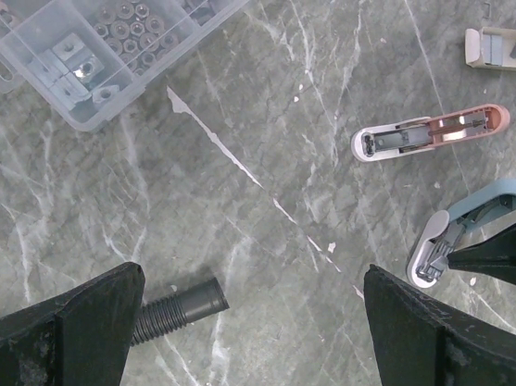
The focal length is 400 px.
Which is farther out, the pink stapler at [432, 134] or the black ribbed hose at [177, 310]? the pink stapler
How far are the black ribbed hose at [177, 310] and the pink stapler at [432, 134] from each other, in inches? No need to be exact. about 9 in
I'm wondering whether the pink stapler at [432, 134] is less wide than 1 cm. no
